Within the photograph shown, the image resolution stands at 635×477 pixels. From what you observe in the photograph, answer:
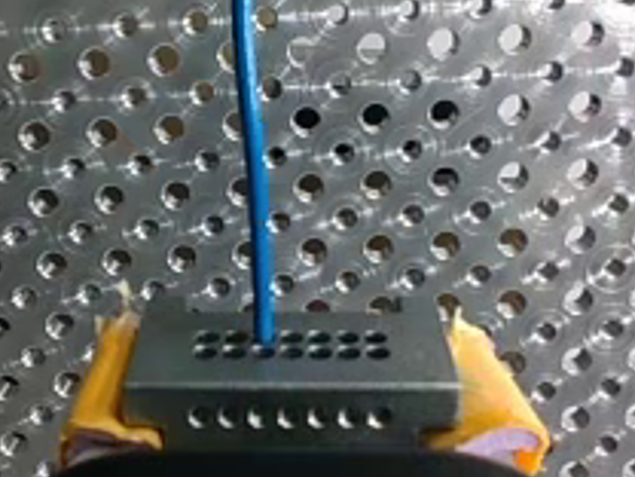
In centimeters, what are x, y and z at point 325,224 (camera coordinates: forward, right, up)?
(27.6, 0.2, 0.4)

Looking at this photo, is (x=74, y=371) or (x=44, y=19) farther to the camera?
(x=74, y=371)

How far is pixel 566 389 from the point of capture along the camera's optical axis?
295 millimetres

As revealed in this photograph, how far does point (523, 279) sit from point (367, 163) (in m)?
0.06

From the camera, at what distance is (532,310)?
0.29 m

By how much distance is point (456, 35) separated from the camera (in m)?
0.26

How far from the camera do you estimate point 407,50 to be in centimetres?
26.2

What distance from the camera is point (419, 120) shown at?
0.27 m

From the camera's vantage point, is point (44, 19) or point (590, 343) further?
point (590, 343)

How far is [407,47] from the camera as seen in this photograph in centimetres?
26.1

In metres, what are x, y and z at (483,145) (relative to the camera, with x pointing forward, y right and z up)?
(0.273, 0.049, 0.028)

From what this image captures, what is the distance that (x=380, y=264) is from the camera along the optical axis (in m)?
0.28

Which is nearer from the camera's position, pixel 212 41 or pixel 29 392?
pixel 212 41

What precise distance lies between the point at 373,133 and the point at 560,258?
69 millimetres

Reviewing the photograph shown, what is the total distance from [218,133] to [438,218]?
2.77 inches

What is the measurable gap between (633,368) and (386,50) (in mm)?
127

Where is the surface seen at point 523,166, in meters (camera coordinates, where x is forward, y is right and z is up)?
(0.274, 0.061, 0.021)

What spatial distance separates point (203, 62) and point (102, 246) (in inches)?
2.51

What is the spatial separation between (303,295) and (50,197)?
83 mm

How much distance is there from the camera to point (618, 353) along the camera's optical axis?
0.957ft

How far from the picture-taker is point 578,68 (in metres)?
0.27
